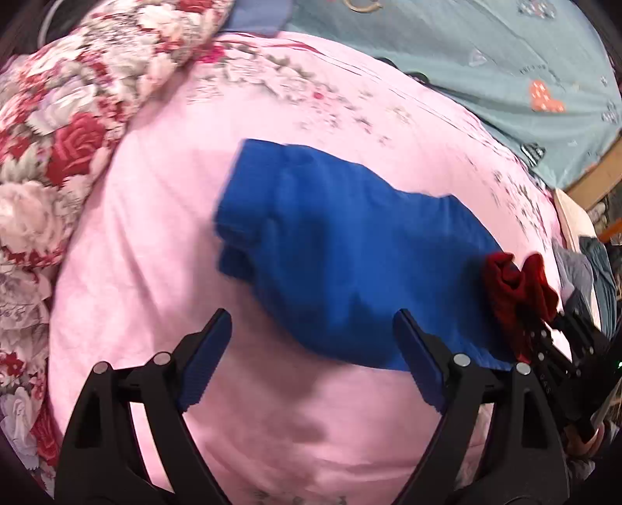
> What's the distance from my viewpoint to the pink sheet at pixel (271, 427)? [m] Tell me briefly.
Close to 0.129 m.
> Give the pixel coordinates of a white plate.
I don't see a white plate.
